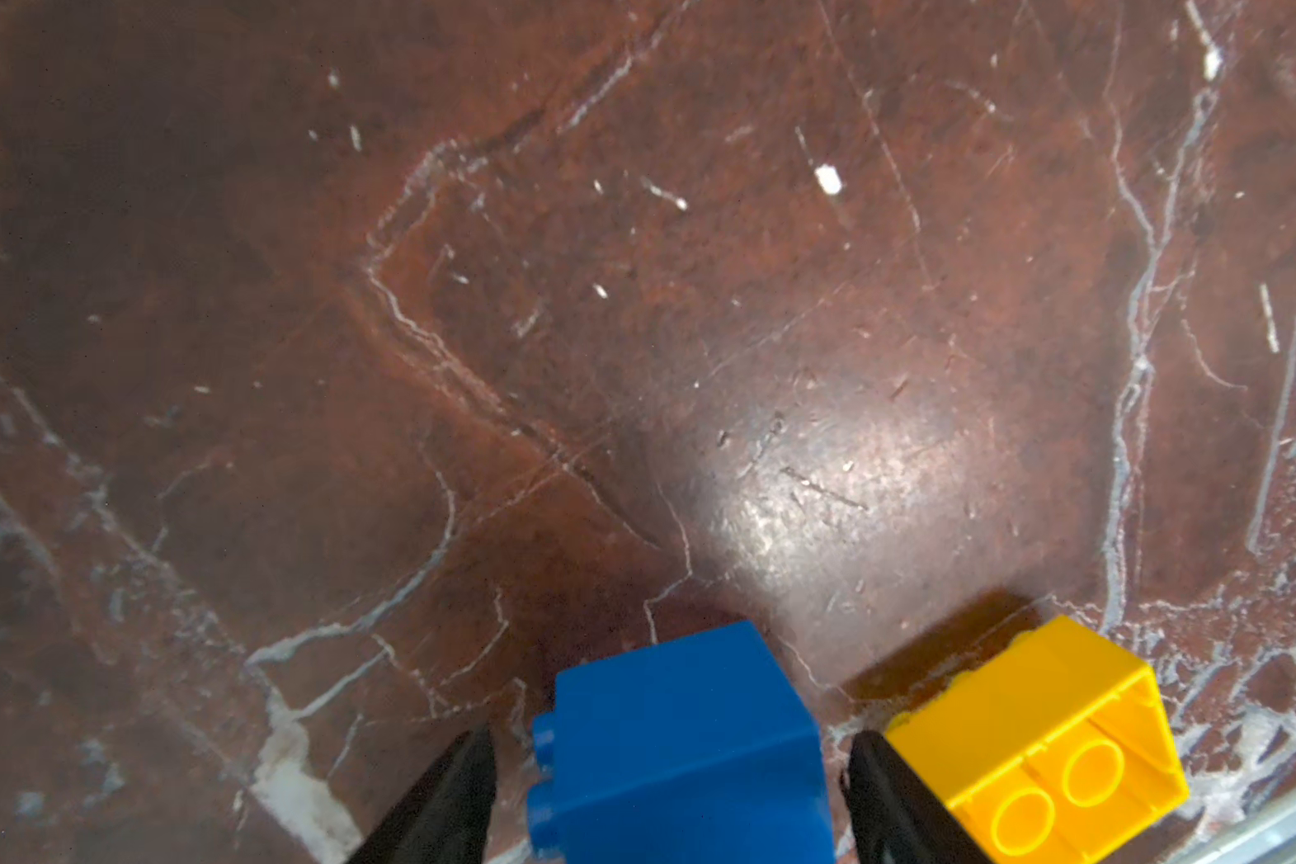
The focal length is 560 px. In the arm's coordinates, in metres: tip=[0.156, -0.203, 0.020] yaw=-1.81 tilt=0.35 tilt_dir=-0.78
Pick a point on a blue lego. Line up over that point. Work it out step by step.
Blue lego: pixel (680, 811)
Going straight down, the gripper lands at: (666, 768)
Gap right in the image: about -0.001 m
Gap up in the image: about 0.005 m (measured in the arm's xy plane; from this camera angle, the point appears below the landing spot)
Image right, in the arm's axes = (cos(yaw), sin(yaw)) = (cos(-1.81), sin(-1.81)) = (-0.237, -0.972)
Image up, in the arm's axes = (-sin(yaw), cos(yaw)) = (0.972, -0.237)
Move = gap right * image right + gap up * image up = -0.001 * (-0.237, -0.972) + 0.005 * (0.972, -0.237) = (0.005, 0.000) m
New position = tip + move = (0.156, -0.203) + (0.005, 0.000) = (0.161, -0.203) m
Distance to move = sqrt(0.005^2 + 0.000^2) = 0.005 m
Lined up to begin with (within 0.02 m)? 0.005 < 0.02, so yes
